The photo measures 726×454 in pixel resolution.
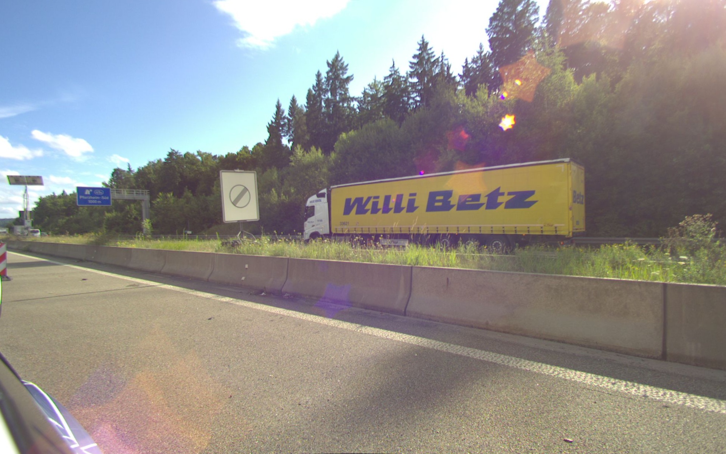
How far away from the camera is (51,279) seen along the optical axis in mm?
12361

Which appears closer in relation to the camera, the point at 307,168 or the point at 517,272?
the point at 517,272

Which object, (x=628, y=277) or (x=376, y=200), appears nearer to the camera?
(x=628, y=277)

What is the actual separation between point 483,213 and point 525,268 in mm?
11677

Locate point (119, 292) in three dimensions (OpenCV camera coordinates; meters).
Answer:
(-5.98, 1.63, 9.48)

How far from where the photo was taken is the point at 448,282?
242 inches

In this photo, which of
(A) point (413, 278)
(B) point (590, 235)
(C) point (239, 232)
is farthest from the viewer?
(C) point (239, 232)

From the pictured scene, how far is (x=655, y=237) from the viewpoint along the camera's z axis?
21271 mm

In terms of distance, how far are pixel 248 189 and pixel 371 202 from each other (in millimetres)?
10182

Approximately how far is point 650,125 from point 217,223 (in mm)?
57101

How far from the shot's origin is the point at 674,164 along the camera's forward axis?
20.3 m

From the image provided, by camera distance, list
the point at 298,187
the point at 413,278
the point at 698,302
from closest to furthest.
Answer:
the point at 698,302 → the point at 413,278 → the point at 298,187

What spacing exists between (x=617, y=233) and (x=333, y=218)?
14881 millimetres

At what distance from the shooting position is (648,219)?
70.4ft

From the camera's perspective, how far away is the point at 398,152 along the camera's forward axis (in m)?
32.6

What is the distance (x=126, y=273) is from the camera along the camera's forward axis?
554 inches

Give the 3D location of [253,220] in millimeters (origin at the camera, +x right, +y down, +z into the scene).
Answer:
(-3475, -167, 12604)

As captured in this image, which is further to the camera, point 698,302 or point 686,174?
point 686,174

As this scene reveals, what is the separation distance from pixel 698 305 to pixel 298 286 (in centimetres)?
670

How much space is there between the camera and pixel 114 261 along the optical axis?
17047mm

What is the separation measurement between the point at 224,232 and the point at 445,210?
138 feet

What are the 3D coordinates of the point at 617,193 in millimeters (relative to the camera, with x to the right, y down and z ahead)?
(9583, -1155, 13908)

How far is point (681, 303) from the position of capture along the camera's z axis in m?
4.22
